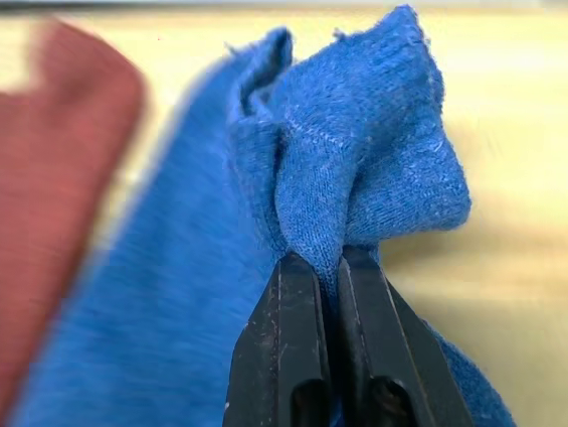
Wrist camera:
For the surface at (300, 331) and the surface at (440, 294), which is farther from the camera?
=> the surface at (440, 294)
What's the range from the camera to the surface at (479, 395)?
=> 0.076 metres
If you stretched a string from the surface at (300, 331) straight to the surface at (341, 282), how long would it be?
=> 0.018 metres
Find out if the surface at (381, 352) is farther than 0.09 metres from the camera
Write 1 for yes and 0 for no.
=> 0
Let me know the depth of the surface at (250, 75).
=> 0.136 metres
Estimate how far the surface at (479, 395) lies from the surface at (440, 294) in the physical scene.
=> 0.060 metres
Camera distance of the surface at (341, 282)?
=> 0.079 metres
